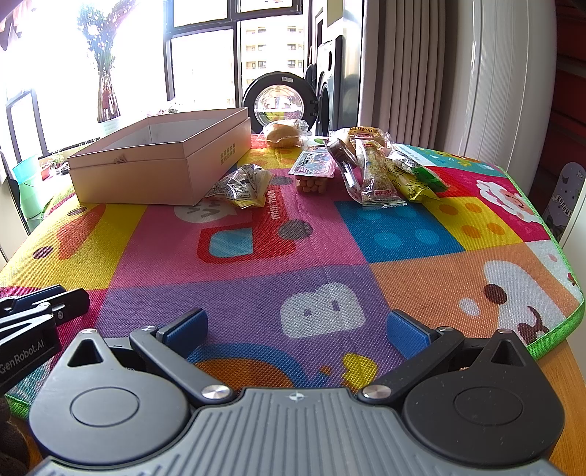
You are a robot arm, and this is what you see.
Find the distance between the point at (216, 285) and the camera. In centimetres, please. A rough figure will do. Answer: Roughly 18 cm
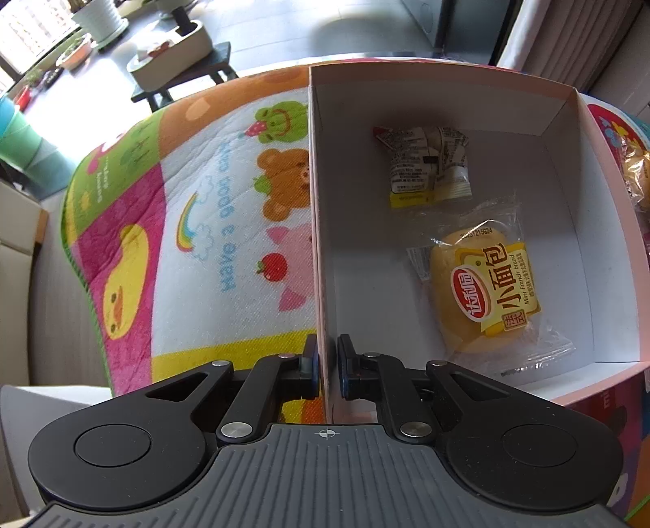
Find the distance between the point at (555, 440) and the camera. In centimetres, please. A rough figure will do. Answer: Roughly 5 cm
